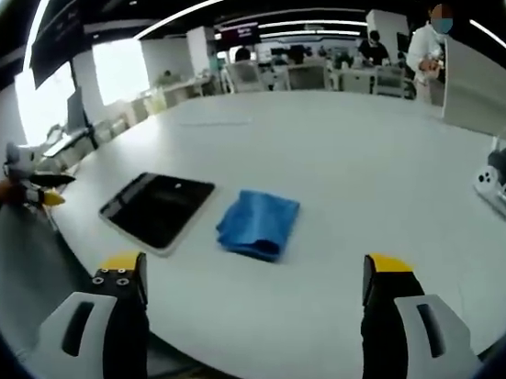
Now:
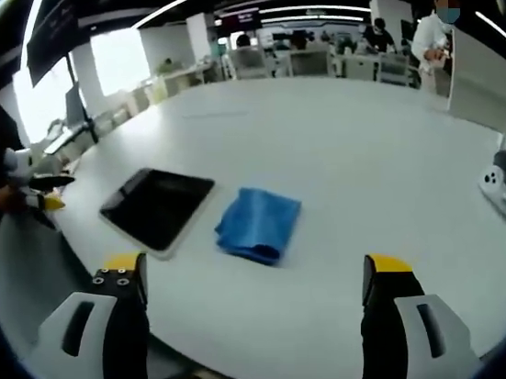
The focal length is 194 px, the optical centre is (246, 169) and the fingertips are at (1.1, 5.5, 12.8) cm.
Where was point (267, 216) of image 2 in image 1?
[268, 213]
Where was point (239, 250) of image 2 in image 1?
[239, 246]
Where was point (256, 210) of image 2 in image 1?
[256, 210]
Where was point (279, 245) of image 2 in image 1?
[280, 240]
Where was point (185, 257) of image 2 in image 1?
[186, 254]
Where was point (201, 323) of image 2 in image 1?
[201, 320]
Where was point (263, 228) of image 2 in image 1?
[264, 225]
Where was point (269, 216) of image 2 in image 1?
[270, 213]
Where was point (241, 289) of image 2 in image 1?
[241, 285]
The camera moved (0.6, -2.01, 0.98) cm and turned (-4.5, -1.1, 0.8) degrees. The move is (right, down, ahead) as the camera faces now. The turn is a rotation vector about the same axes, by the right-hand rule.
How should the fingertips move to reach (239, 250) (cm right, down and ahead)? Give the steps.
Same point in image 1: (239, 246)
Lens distortion: small
Without the rotation = (239, 246) rotated by (4.5, 1.1, -0.8) degrees = (244, 229)
Shift in y = 229 - 250 = -21 px
Pixels from centre = 229 - 169 = 60 px
Depth = (focal length * move down - pixels from centre * move ahead) / shift = (194 * (-2.01) - 60 * 0.98) / (-21) = (-389.94 - 58.8) / (-21) = -448.74 / (-21) = 21.4 cm
Right of the camera ≈ -0.9 cm
Down from the camera ≈ 9.4 cm
From the fingertips = (right, down, depth) - fingertips = (-0.9, 9.4, 21.4) - (1.1, 5.5, 12.8) = (-2.0, 3.9, 8.6) cm
Is that point where the fingertips would close? no
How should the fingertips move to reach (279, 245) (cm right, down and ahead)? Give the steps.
Same point in image 1: (280, 240)
Lens distortion: small
Without the rotation = (280, 240) rotated by (4.5, 1.1, -0.8) degrees = (284, 223)
Shift in y = 223 - 245 = -22 px
Pixels from centre = 223 - 169 = 54 px
Depth = (focal length * move down - pixels from centre * move ahead) / shift = (194 * (-2.01) - 54 * 0.98) / (-22) = (-389.94 - 52.92) / (-22) = -442.86 / (-22) = 20.1 cm
Right of the camera ≈ 3.7 cm
Down from the camera ≈ 8.4 cm
From the fingertips = (right, down, depth) - fingertips = (3.7, 8.4, 20.1) - (1.1, 5.5, 12.8) = (2.6, 2.9, 7.3) cm
Is that point where the fingertips would close? no
